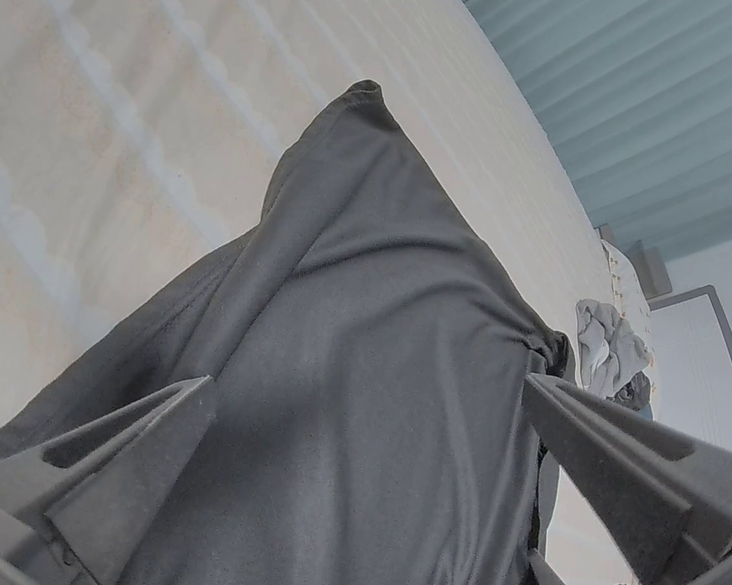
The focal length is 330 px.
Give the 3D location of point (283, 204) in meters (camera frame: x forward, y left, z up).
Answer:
(0.181, 0.047, 0.049)

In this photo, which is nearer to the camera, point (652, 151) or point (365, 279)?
point (365, 279)

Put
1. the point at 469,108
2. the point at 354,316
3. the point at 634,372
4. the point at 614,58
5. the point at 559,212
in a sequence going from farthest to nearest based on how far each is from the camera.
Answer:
the point at 614,58, the point at 559,212, the point at 634,372, the point at 469,108, the point at 354,316

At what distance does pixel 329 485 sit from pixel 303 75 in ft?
0.94

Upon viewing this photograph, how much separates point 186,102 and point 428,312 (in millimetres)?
232

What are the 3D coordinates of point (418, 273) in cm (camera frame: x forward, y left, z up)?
(27.6, -4.4, 1.5)

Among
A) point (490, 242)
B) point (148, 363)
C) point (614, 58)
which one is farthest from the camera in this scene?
point (614, 58)

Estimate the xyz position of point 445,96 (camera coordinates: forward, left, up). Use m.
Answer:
(0.431, -0.120, 0.285)

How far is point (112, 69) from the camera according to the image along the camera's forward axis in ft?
0.42

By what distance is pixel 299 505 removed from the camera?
0.17 m

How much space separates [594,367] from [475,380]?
437mm

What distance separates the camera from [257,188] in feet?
0.62

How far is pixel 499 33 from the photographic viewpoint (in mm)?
1089

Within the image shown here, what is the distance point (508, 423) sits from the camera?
334mm

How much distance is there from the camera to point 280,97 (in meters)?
0.21

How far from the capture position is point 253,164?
0.19 meters

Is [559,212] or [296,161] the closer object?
[296,161]

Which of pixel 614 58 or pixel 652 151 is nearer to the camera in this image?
pixel 614 58

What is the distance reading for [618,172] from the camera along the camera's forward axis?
1.29 meters

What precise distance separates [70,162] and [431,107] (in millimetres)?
393

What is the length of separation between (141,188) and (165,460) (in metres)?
0.13

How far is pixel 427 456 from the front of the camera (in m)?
0.24

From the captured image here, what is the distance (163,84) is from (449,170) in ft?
1.02
